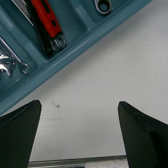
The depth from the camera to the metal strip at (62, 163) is 401 millimetres.
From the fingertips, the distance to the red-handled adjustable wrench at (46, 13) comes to 233 millimetres.
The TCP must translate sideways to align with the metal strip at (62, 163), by 51 millimetres to the left.
